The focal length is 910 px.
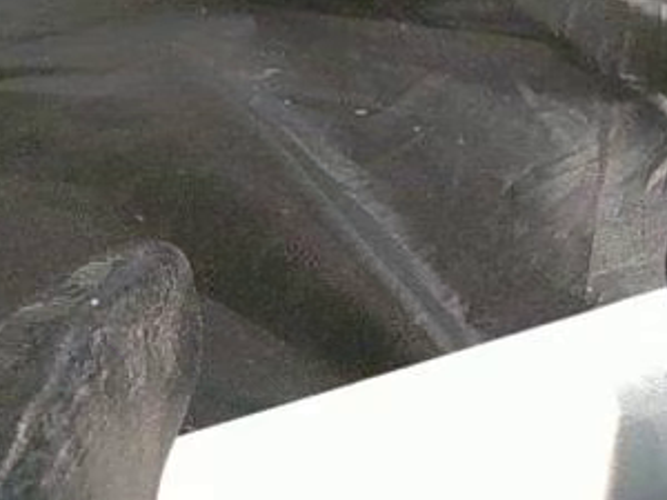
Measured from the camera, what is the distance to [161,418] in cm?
9.3

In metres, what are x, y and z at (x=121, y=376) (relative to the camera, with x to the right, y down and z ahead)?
(-0.018, 0.011, 0.080)

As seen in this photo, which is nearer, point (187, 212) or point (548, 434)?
point (548, 434)

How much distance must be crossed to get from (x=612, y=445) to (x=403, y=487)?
2.7 centimetres

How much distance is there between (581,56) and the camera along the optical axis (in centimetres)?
22.8

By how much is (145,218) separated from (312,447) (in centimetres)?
7.9

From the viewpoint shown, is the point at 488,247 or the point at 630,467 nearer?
the point at 630,467

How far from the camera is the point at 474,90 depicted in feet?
0.72

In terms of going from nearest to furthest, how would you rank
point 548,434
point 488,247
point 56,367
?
point 56,367 → point 548,434 → point 488,247

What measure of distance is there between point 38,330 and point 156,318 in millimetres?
14

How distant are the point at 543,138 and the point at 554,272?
0.04 metres

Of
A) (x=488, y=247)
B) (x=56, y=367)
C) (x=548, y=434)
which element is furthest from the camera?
(x=488, y=247)

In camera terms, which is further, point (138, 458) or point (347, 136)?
point (347, 136)

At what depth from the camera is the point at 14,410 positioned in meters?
0.07

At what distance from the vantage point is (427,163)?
0.20 m

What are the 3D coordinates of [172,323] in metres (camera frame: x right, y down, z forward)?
(-0.017, 0.007, 0.095)

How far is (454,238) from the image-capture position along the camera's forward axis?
0.591ft

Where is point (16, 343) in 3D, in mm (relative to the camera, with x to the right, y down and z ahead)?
(-26, 8, 77)

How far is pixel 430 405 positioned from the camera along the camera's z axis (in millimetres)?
117

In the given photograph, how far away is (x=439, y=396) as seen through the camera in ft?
0.39

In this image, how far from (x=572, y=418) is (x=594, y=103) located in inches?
4.80

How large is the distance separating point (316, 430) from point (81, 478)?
46 millimetres

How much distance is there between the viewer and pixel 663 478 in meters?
0.12
